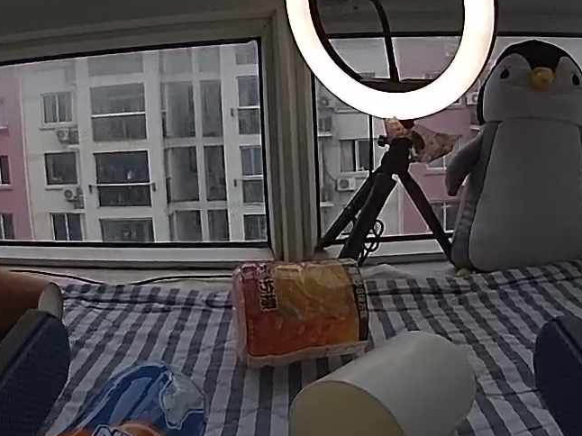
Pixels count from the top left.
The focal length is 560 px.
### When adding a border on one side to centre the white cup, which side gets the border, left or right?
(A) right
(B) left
A

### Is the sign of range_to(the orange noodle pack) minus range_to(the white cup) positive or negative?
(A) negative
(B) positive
B

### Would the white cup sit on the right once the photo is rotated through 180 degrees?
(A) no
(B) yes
A

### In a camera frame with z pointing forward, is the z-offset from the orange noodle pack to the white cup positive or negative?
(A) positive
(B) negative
B

